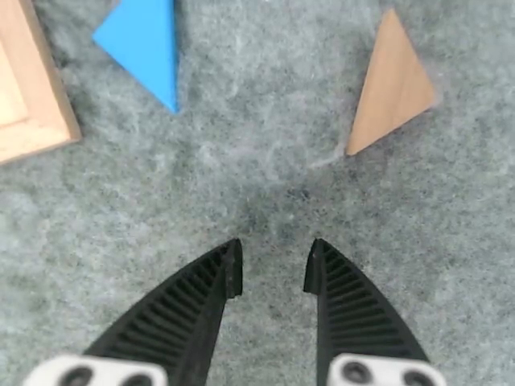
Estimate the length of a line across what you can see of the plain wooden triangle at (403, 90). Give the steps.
True span ≈ 2.4 cm
Opposite edges: (365, 80), (435, 99)
Apparent span = sqrt((435 - 365)^2 + (99 - 80)^2) = 73 px
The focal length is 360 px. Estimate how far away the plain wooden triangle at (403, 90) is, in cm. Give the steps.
Distance = focal length * true span / apparent span = 360 * 2.4 / 73 = 11.8 cm
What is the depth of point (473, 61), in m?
0.133
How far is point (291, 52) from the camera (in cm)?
12.7
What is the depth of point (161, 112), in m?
0.127
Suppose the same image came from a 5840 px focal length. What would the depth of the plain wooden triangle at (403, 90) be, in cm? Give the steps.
Distance = focal length * true span / apparent span = 5840 * 2.4 / 73 = 192.0 cm
